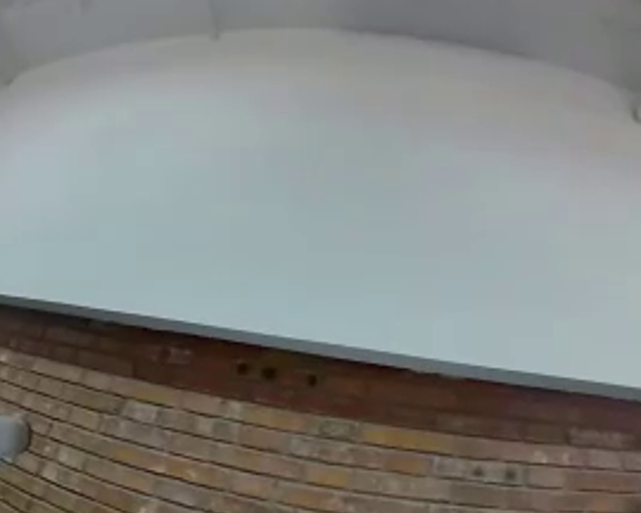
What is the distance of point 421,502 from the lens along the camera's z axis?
0.67 metres

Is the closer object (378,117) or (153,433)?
(153,433)

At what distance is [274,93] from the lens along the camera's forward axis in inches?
58.28

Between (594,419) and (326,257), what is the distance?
854mm

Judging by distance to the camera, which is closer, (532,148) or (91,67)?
(532,148)

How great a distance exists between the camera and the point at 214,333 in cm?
88.7

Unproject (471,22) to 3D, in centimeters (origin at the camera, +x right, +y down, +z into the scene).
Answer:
(69.3, -119.5, 161.2)

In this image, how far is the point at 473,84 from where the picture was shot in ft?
4.76

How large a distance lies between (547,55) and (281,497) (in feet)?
7.28

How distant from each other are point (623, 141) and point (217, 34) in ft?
6.77

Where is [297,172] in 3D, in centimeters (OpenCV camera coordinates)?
(-7.2, -26.7, 116.3)

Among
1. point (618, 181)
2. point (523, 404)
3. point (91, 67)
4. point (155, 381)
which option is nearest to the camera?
point (523, 404)

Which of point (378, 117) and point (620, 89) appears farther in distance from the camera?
point (620, 89)

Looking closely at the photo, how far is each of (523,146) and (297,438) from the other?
122.3cm

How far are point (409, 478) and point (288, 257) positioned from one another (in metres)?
0.64

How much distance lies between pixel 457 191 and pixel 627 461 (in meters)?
0.93

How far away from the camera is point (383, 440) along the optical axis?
0.77m

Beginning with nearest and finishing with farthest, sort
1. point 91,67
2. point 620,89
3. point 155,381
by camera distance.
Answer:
1. point 155,381
2. point 620,89
3. point 91,67

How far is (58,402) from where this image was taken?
921 mm

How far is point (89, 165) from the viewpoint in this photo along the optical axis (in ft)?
4.47

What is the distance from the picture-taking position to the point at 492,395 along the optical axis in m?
0.80

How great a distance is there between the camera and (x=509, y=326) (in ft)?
2.54

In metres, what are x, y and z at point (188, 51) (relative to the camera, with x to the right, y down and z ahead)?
(-0.716, -1.127, 1.883)
